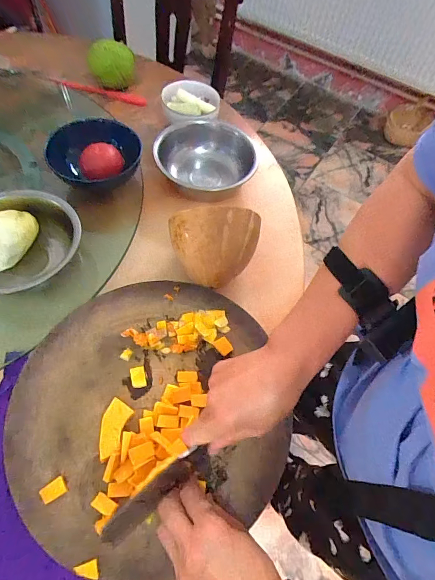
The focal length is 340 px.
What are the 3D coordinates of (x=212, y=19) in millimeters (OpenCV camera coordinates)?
(-31, -1846, 2331)

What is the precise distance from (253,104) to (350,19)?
69.9 centimetres

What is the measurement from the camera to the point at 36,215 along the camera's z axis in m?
0.553

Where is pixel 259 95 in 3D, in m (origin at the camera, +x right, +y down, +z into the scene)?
(0.264, -1.235, 2.165)

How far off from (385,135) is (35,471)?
2.423 metres

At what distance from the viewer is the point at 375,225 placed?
32.0 cm

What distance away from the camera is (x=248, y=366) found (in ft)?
1.112

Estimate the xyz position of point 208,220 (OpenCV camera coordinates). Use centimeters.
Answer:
(-1.3, -9.7, 47.8)

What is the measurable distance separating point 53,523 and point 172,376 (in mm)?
201

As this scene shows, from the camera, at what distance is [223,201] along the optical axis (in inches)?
26.47

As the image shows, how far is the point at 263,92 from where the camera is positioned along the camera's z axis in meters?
2.180

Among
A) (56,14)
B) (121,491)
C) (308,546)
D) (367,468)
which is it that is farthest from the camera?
(56,14)

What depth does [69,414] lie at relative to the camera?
0.425 m

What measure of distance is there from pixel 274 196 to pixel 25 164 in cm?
49.4

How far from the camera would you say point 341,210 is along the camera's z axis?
1742 millimetres

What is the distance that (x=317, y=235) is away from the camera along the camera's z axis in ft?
5.344

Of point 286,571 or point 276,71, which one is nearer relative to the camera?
point 286,571

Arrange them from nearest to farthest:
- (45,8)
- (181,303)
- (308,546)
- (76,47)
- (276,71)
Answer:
(181,303)
(308,546)
(76,47)
(45,8)
(276,71)

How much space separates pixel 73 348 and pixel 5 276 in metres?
0.172

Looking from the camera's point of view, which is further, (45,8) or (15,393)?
(45,8)

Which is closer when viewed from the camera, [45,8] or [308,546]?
[308,546]

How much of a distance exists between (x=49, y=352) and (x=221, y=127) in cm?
55.0

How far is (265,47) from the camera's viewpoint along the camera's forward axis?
7.427 feet
